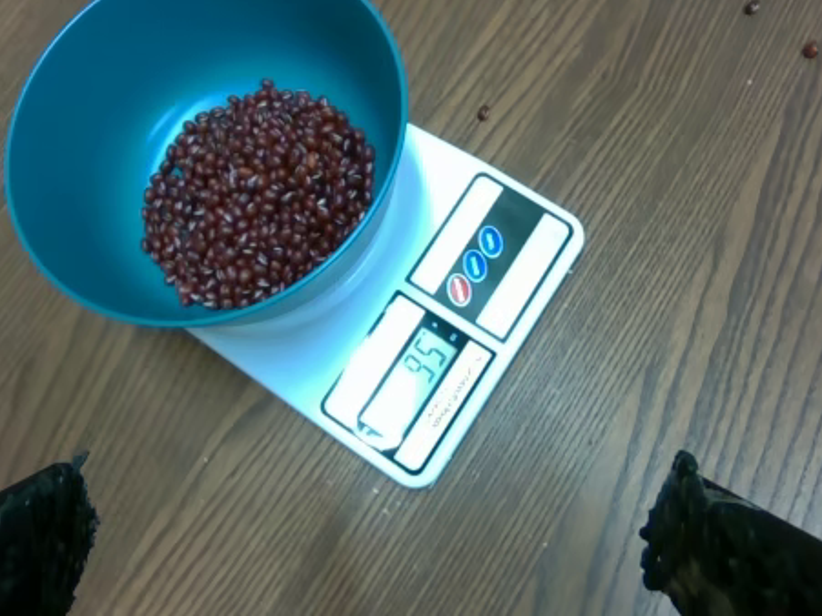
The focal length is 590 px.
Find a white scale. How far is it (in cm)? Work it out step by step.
Pixel: (385, 358)
Edges: (305, 417), (484, 164)
Span in the image = sqrt((484 - 305)**2 + (417 - 164)**2) = 310 px
True span ~ 15.1 cm
Distance from the camera = focal length * true span / span in the image = 590 * 15.1 / 310 = 28.7 cm
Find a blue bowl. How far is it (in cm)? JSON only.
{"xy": [206, 26], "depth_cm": 28.2}
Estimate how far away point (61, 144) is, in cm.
26.3
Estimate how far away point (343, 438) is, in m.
0.27
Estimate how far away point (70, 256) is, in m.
0.24
